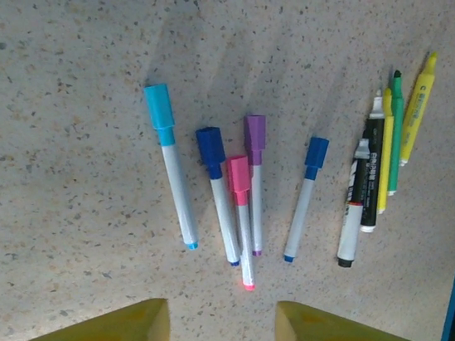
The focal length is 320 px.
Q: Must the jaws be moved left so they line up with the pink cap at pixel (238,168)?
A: no
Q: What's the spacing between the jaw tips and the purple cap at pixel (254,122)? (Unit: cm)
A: roughly 15.7 cm
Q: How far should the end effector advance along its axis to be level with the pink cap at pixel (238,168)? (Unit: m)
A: roughly 0.141 m
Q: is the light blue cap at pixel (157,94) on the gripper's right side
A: no
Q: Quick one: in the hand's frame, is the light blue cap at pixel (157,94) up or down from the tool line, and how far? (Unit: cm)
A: 4.3 cm up
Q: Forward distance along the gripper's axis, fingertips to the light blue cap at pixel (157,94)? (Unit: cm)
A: roughly 11.8 cm
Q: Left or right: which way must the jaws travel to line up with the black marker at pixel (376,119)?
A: right
